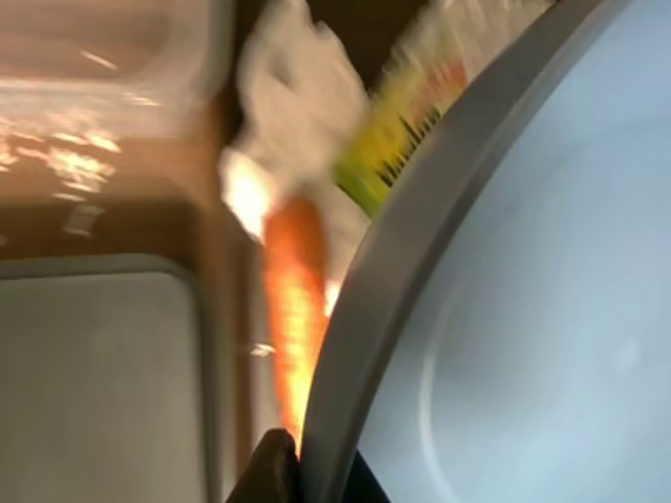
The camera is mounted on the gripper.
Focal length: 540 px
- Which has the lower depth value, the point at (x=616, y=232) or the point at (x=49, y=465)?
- the point at (x=616, y=232)
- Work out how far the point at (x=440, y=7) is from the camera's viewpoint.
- roughly 24.4 centimeters
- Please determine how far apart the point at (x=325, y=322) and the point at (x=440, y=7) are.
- roughly 14.8 centimeters
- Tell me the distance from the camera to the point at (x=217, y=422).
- roughly 23.7 centimeters
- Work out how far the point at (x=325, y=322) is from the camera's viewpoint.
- roughly 23.0 centimeters
